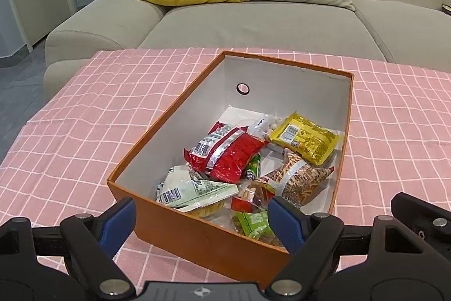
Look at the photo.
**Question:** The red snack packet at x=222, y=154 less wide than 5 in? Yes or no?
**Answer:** yes

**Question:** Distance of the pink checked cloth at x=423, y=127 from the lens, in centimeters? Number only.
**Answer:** 41.9

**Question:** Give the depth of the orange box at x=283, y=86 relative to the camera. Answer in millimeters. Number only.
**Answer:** 437

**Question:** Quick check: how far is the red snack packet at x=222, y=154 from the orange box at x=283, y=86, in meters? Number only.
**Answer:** 0.162

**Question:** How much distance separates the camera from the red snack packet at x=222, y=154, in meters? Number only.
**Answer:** 0.357

